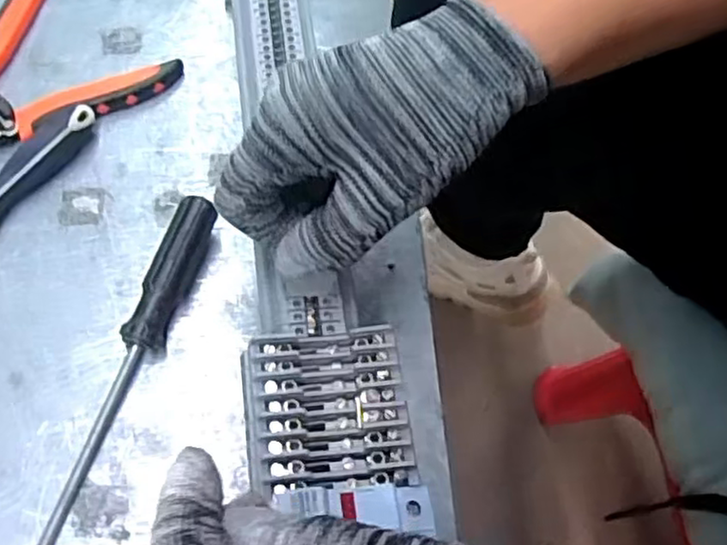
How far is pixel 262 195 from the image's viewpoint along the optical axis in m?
0.270

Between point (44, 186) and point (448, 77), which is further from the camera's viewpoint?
point (44, 186)

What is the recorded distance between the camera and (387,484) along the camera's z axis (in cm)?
27.4

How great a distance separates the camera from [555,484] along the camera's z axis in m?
0.772

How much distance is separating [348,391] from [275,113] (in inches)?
4.70

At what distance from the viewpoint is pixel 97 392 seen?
31.6cm

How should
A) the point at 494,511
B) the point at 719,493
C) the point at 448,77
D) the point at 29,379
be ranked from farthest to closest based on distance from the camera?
the point at 494,511 → the point at 719,493 → the point at 29,379 → the point at 448,77

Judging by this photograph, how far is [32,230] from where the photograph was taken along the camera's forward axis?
35.0 centimetres

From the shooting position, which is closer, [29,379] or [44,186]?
[29,379]

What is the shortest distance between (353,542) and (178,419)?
169 millimetres

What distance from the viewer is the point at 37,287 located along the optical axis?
1.099 ft

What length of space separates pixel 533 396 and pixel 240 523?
0.695 metres

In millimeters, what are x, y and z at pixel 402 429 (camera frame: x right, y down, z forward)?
(16, 65, 281)

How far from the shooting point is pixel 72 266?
13.54 inches

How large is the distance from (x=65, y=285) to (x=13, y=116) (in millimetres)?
107

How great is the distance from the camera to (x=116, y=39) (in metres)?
0.416

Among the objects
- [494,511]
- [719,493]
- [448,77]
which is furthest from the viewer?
[494,511]

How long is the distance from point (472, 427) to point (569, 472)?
0.373 ft

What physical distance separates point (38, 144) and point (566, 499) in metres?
0.651

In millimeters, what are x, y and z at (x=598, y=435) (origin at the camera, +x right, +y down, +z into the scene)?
(268, 189, 815)

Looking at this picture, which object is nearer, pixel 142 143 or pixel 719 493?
pixel 142 143

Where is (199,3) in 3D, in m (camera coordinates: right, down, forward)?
(-0.106, -0.172, 0.435)

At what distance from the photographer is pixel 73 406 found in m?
0.311
